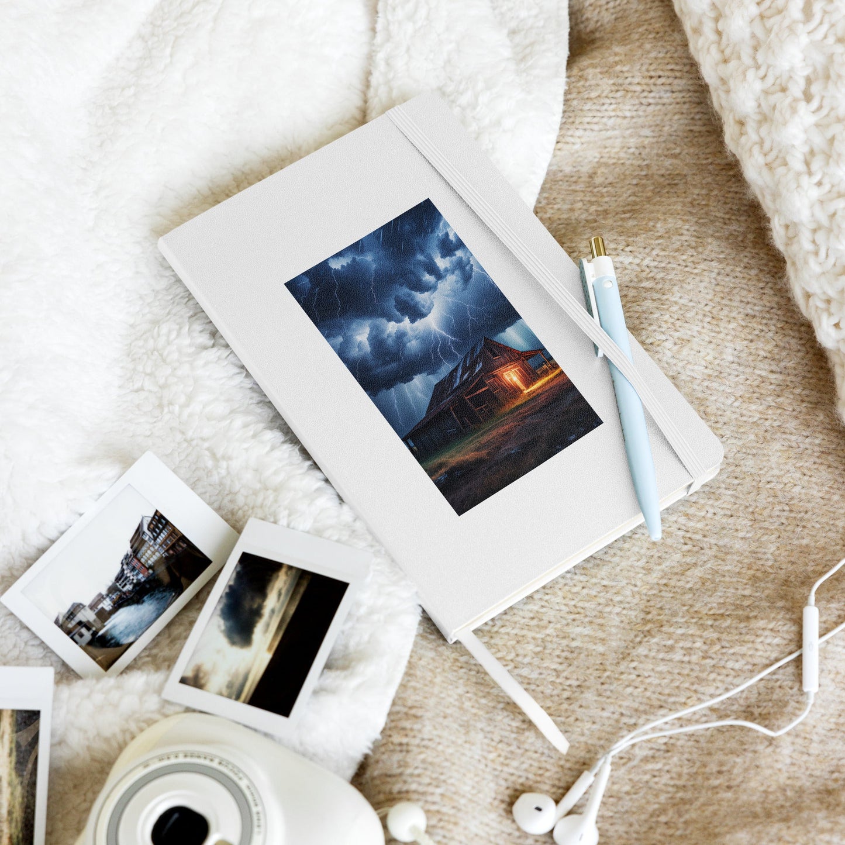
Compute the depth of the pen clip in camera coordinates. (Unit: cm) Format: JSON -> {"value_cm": 52.0}
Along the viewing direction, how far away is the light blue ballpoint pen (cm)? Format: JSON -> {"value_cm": 50.6}
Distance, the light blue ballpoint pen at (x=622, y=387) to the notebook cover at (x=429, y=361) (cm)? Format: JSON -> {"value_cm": 8.5}
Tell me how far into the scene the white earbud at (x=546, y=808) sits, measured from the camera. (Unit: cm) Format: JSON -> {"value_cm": 47.5}
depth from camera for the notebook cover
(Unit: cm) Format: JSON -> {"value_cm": 51.2}
